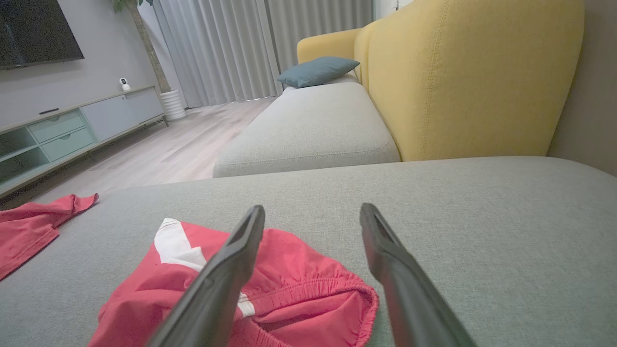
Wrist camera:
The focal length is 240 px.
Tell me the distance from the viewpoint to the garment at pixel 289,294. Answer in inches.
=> 8.5 inches
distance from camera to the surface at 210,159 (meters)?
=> 1.719 meters
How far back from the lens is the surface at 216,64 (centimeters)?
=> 358.9 centimeters
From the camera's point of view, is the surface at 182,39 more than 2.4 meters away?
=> Yep
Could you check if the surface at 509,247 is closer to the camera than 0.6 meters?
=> Yep
